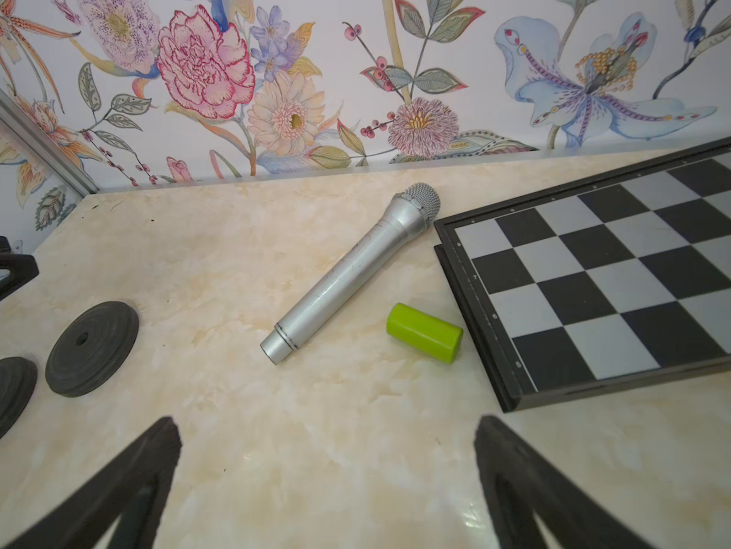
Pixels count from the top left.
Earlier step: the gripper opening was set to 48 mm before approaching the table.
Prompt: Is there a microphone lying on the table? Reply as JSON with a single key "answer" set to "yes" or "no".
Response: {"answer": "yes"}

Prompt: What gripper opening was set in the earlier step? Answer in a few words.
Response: 48 mm

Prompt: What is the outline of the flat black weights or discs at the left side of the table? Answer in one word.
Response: Round

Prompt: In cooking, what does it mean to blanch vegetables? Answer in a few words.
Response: boil briefly, then cool quickly

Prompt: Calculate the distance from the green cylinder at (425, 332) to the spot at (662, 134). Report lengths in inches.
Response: 15.2 inches.

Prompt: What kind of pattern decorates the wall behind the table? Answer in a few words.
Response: colourful flowers and leaves

